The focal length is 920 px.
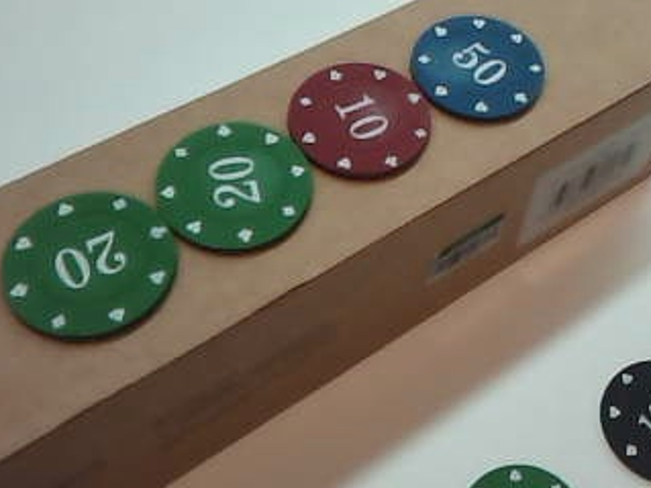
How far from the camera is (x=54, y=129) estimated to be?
0.332 metres

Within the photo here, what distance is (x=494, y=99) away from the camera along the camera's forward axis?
0.254 metres

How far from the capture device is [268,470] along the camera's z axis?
0.273 metres

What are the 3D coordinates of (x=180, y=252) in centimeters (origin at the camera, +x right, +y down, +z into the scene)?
(-3.5, 0.2, 23.1)

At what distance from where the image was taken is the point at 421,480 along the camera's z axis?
0.270m

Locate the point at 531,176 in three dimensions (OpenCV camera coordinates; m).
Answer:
(0.059, -0.019, 0.260)

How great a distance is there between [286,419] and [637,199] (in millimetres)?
145

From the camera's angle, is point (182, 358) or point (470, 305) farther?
point (470, 305)

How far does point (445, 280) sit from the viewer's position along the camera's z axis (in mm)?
281

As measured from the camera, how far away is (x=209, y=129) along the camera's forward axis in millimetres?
247

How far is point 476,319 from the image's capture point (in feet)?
0.972

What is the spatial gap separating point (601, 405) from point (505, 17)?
0.123 meters

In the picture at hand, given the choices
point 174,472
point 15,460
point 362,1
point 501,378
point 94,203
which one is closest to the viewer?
point 15,460

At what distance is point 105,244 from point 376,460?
0.334ft

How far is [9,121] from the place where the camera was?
33.4 centimetres

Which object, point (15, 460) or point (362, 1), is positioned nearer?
point (15, 460)

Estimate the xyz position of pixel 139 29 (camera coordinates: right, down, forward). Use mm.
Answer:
(-69, -80, 356)

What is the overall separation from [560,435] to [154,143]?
14.5 centimetres

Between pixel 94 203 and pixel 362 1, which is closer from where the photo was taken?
pixel 94 203

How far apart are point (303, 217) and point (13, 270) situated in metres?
0.067

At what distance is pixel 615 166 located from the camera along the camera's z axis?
29.5 centimetres

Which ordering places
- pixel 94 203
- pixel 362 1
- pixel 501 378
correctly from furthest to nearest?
pixel 362 1 → pixel 501 378 → pixel 94 203

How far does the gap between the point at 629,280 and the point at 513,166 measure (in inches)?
3.26
